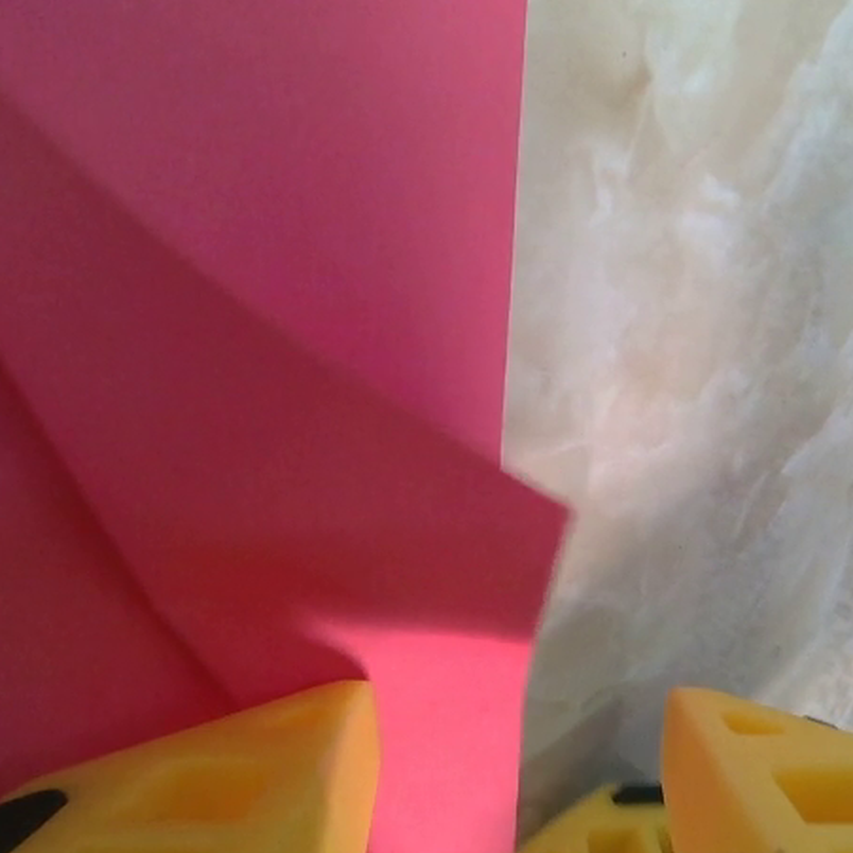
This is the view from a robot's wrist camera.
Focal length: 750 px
- the paper at x=265, y=273 approach depth from the fingertips: 0.3 inches.
- lateral and vertical gripper move to the paper at x=265, y=273: 1.0 inches to the left; 2.1 inches up.
